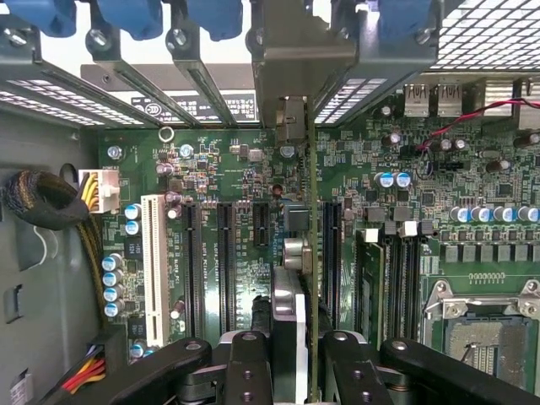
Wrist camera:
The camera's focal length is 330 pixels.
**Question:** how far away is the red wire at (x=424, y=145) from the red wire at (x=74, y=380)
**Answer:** Around 21.0 cm

